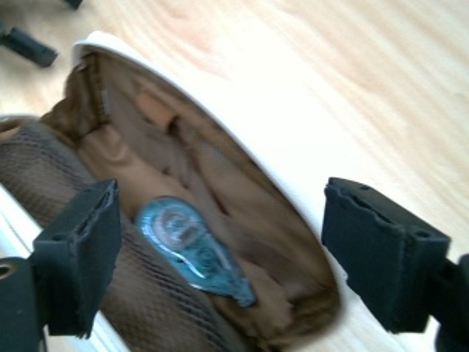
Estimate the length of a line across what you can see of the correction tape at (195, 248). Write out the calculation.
Real size ≈ 9.1 cm
Edges: (151, 203), (249, 305)
Size in pixels = √((249 - 151)² + (305 - 203)²) = 141 px
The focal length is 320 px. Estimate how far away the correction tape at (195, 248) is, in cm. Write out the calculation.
Depth = focal length · real size / size in pixels = 320 · 9.1 / 141 = 20.7 cm
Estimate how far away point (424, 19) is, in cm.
31.5
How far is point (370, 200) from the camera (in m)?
0.08
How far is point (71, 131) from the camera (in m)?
0.24
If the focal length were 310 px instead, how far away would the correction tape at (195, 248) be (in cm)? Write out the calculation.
Depth = focal length · real size / size in pixels = 310 · 9.1 / 141 = 20.0 cm
